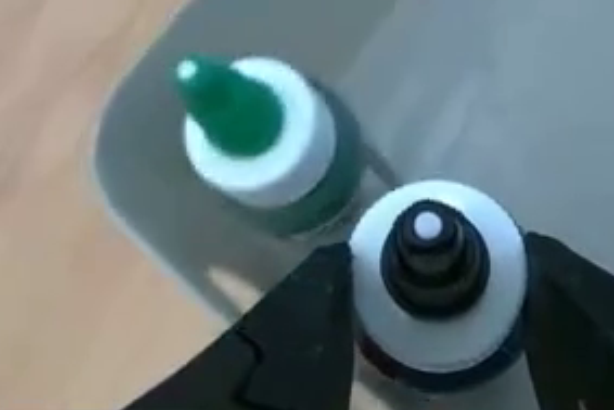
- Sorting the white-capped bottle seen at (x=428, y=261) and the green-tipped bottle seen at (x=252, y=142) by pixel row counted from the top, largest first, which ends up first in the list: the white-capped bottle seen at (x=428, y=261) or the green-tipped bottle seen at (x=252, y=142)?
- The white-capped bottle
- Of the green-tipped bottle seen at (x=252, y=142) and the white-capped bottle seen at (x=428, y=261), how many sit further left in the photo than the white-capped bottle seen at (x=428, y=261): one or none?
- One
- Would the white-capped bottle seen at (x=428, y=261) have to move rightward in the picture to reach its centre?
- No
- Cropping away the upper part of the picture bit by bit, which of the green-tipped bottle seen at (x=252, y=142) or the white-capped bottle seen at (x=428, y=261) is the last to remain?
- The white-capped bottle
